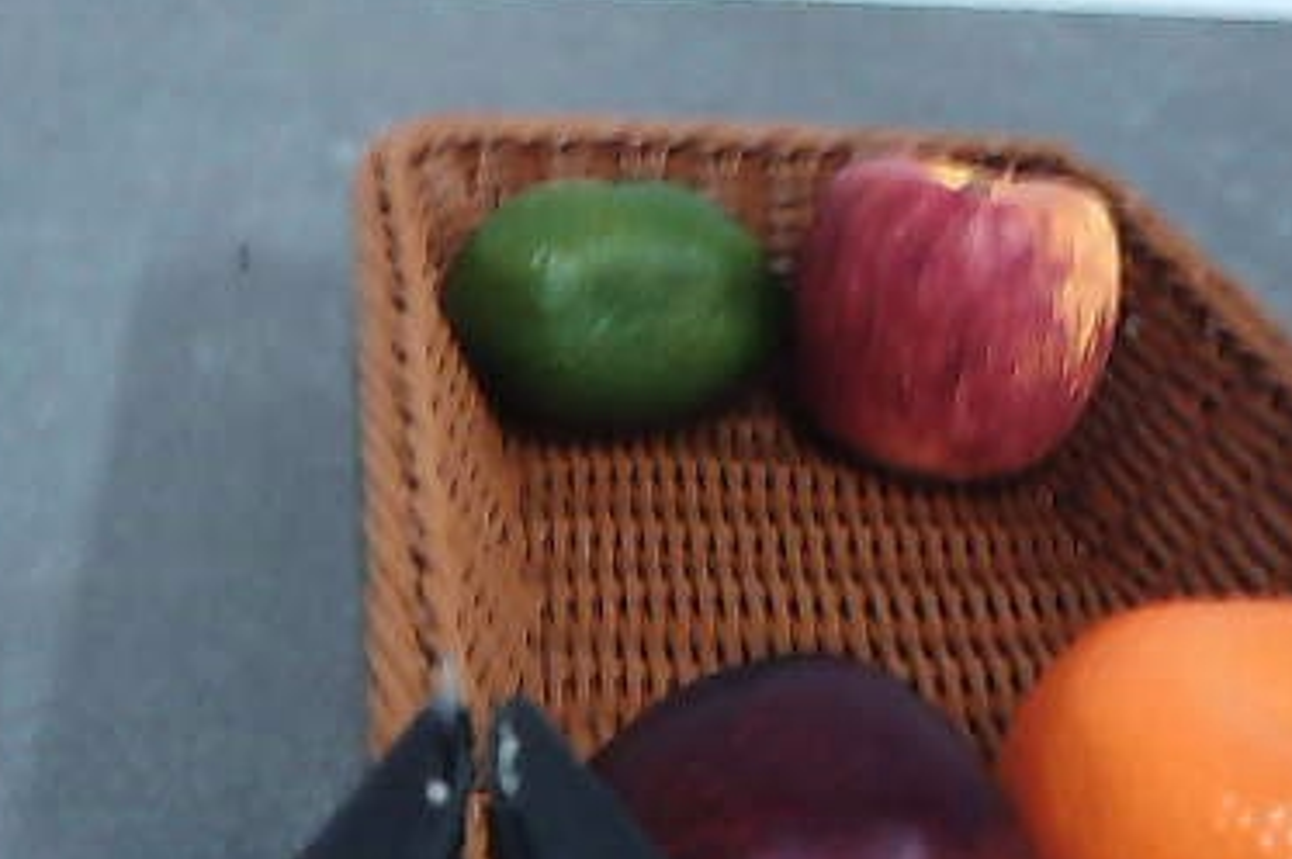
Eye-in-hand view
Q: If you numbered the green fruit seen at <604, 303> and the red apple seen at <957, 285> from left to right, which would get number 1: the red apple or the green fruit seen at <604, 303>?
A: The green fruit.
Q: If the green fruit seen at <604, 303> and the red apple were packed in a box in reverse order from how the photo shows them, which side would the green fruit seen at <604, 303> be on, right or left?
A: Right.
